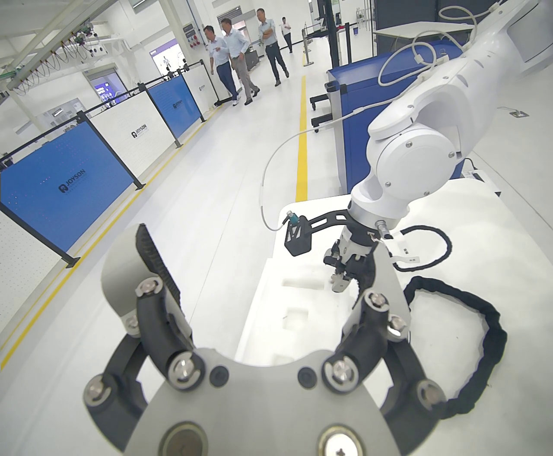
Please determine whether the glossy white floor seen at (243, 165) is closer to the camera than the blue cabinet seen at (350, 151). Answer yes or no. No.
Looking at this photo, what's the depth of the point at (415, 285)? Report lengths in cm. Somewhere near 40.0 centimetres.
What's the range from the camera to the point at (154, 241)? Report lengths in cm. Around 202.3 centimetres.
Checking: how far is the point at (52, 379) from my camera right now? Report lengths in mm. The camera is 1303 millimetres from the point at (52, 379).
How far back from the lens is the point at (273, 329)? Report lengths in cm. Maybe 42.7 centimetres.
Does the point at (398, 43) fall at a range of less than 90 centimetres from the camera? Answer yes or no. No.
